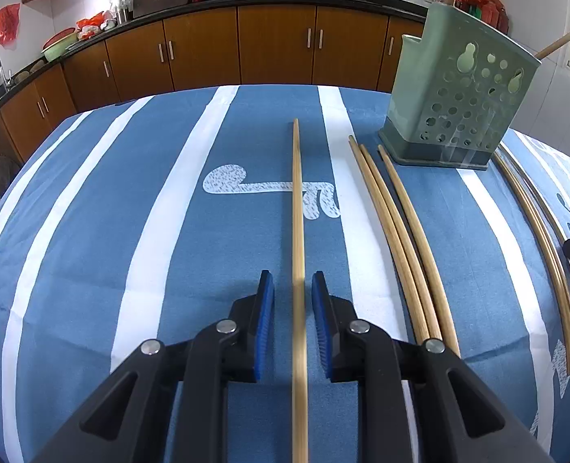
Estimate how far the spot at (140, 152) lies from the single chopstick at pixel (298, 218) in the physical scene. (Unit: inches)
6.7

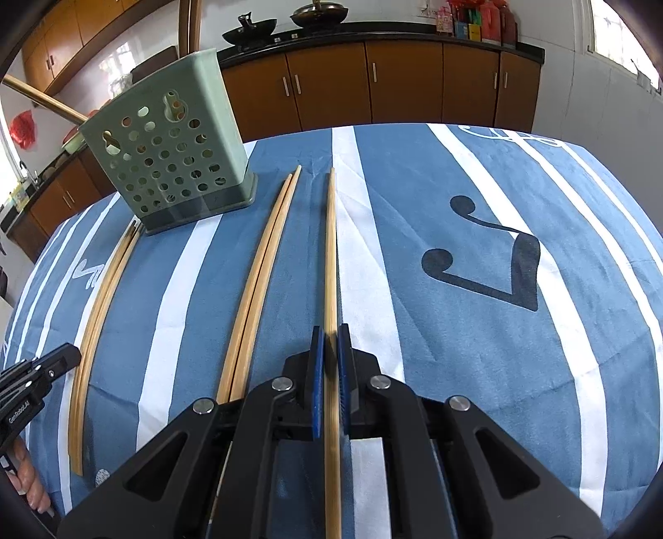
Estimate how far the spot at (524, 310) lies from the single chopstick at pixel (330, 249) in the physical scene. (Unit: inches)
5.2

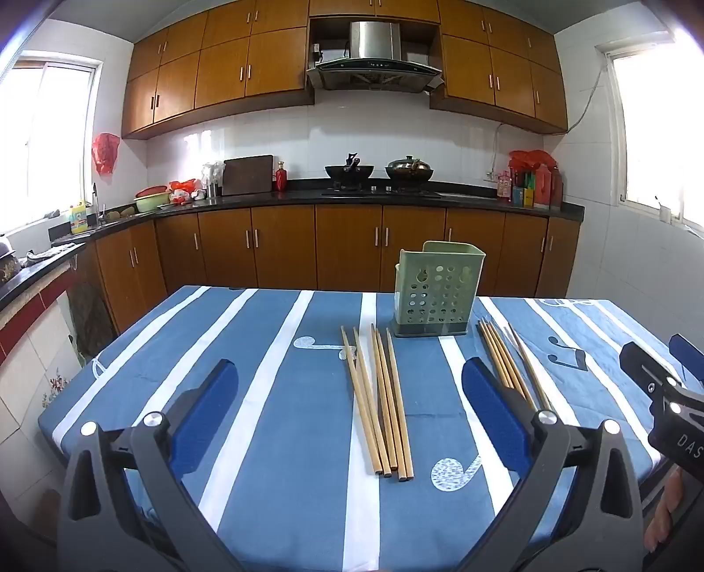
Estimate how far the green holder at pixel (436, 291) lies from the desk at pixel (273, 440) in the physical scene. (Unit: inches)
11.9

